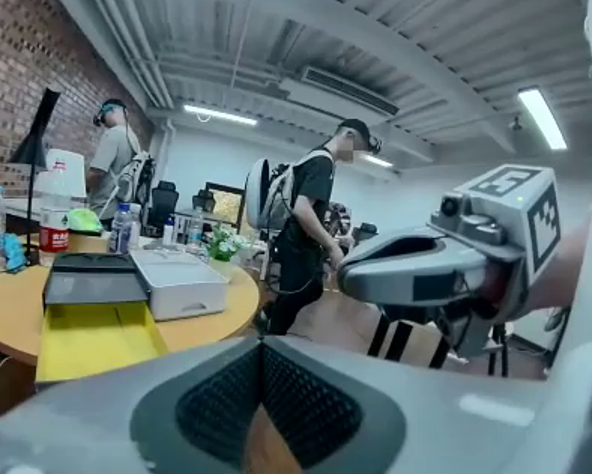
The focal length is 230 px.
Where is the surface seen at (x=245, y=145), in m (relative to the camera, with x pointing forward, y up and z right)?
(3.998, 1.740, -0.915)

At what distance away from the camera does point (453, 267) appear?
0.147m

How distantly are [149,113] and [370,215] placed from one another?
4707mm

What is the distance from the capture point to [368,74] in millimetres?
2339

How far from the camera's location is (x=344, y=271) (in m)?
0.167

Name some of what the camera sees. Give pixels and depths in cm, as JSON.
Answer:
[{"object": "drawer", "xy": [99, 339], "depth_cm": 29.4}]

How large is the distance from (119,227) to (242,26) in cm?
242.5

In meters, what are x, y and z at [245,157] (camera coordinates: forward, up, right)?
(4.068, 1.521, -0.928)

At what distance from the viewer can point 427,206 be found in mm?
3813

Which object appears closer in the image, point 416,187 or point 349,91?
point 349,91

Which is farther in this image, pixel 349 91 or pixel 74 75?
pixel 349 91

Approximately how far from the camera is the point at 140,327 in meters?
0.376

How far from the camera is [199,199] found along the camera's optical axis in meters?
3.934

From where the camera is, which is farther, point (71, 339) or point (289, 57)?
point (289, 57)

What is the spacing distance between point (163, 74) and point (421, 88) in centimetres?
330.5

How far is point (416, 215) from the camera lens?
3.977 m

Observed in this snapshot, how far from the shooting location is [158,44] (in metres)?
1.880

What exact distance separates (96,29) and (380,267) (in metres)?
2.893
